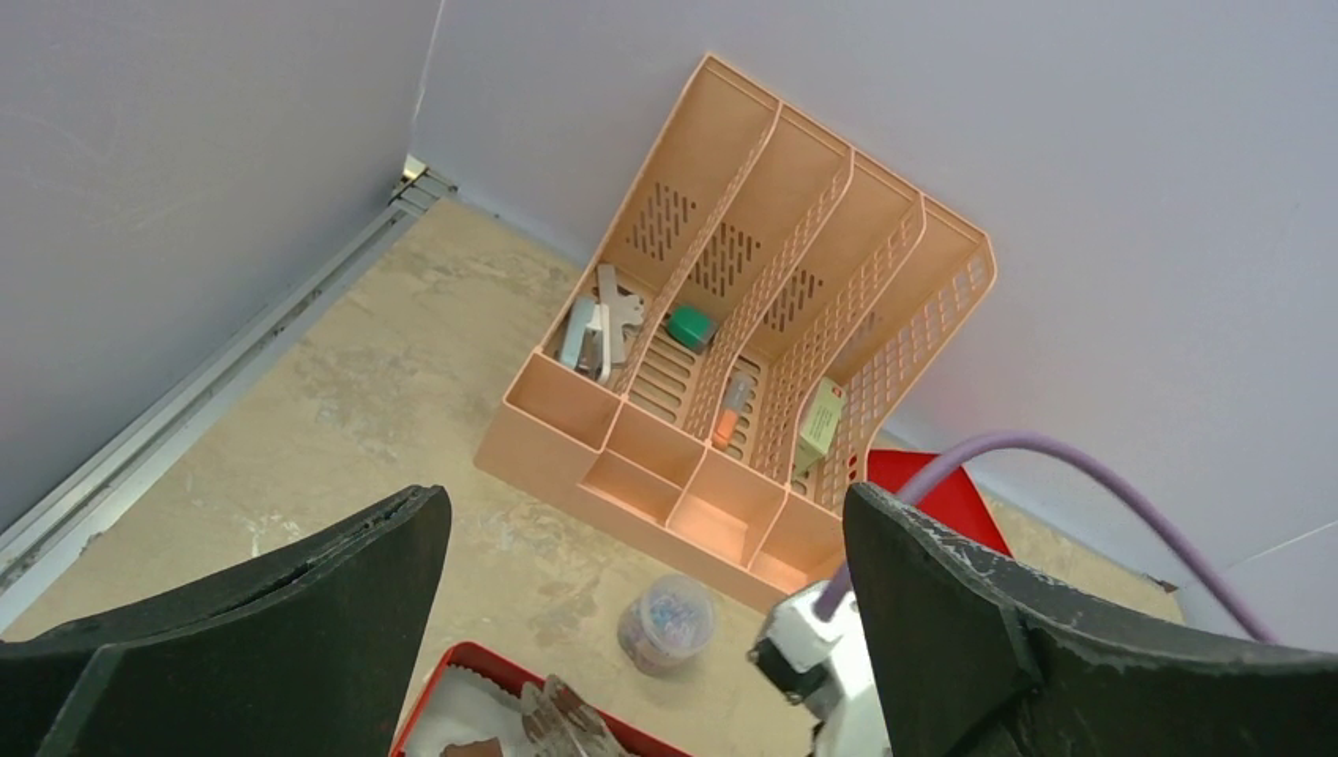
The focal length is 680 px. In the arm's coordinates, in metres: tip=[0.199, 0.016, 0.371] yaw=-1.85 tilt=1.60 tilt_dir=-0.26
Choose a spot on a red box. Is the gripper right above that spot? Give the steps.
Red box: at (466, 655)
Spot straight below the gripper: below the picture
Offset right in the picture ≈ 0.021 m
Offset up in the picture ≈ 0.088 m
Picture right, in the arm's axes = (cos(yaw), sin(yaw)) = (cos(-1.85), sin(-1.85)) = (-0.276, -0.961)
Picture up, in the arm's axes = (-sin(yaw), cos(yaw)) = (0.961, -0.276)
Move = offset right × picture right + offset up × picture up = 0.021 × (-0.276, -0.961) + 0.088 × (0.961, -0.276) = (0.079, -0.044) m
New position = tip + move = (0.199, 0.016) + (0.079, -0.044) = (0.278, -0.028) m
Length of the move = √(0.079² + (-0.044)²) = 0.090 m
Lined up (within 0.02 m)? 0.090 ≥ 0.02, so no
